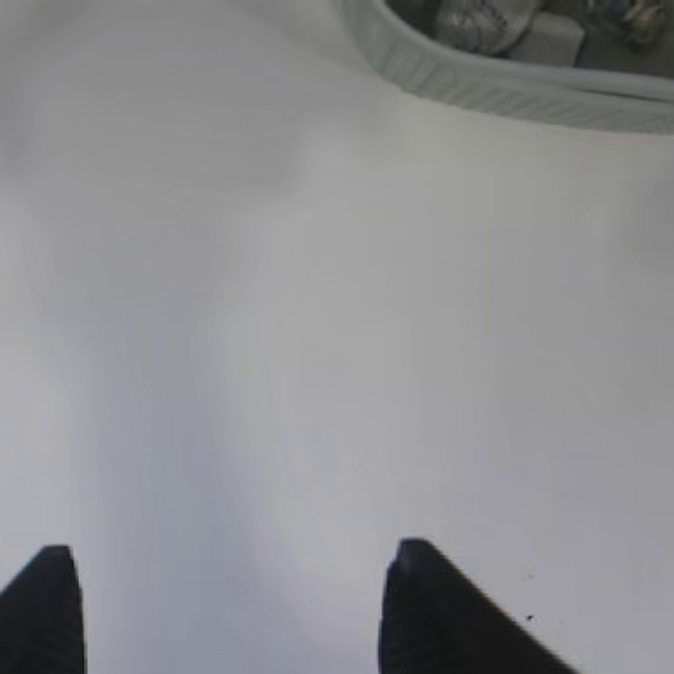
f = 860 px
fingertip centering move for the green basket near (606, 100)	9.7 centimetres right and 4.9 centimetres up
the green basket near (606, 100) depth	21.4 centimetres
